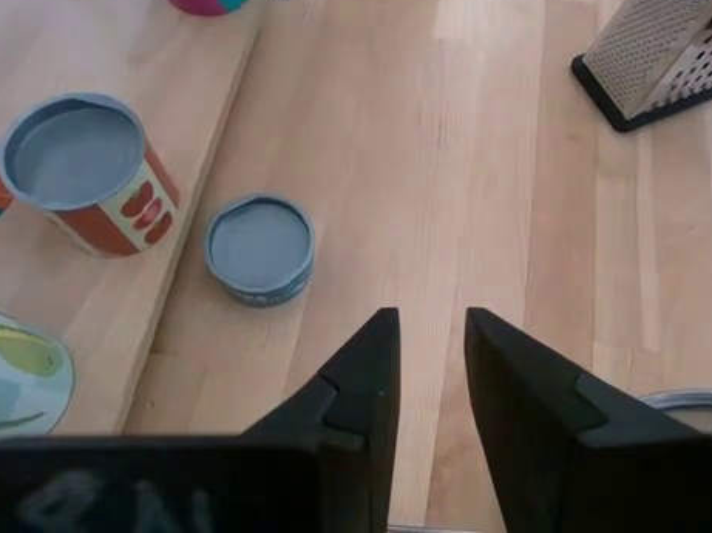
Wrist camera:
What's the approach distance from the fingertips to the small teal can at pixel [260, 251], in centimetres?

Only counting the approach direction, the small teal can at pixel [260, 251] is forward of the fingertip plane by 18.6 cm.

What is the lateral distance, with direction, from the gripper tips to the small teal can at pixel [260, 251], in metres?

The side-to-side move that centers the gripper on the small teal can at pixel [260, 251] is 0.087 m to the left.

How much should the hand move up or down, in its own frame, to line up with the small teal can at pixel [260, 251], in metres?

For the arm to point straight at the small teal can at pixel [260, 251], its up/down shift in the end effector's frame is 0.048 m down.

